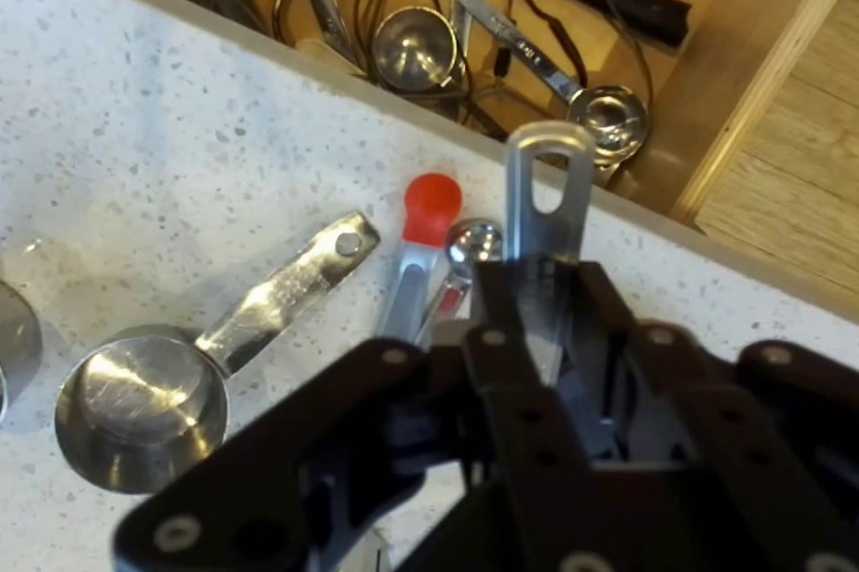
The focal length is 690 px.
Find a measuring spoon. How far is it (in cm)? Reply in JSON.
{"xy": [543, 231], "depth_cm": 17.2}
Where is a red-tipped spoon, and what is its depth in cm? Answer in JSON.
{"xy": [431, 206], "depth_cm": 22.9}
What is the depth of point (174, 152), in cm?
23.6
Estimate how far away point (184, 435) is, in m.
0.247
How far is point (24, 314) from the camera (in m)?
0.254
